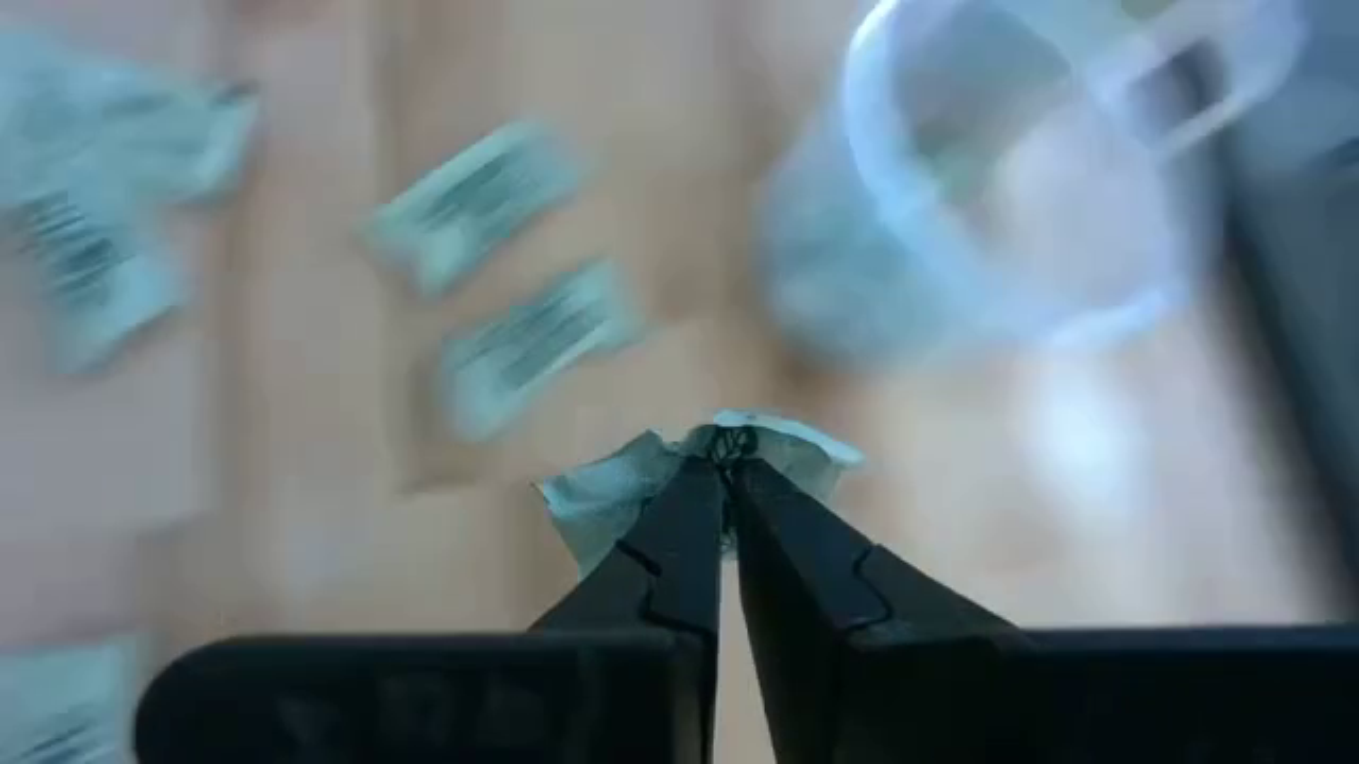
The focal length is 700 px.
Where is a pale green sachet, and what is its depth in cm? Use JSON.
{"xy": [436, 230], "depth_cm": 18.8}
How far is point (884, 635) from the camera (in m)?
0.059
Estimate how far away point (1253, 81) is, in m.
0.227
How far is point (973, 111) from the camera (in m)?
0.213
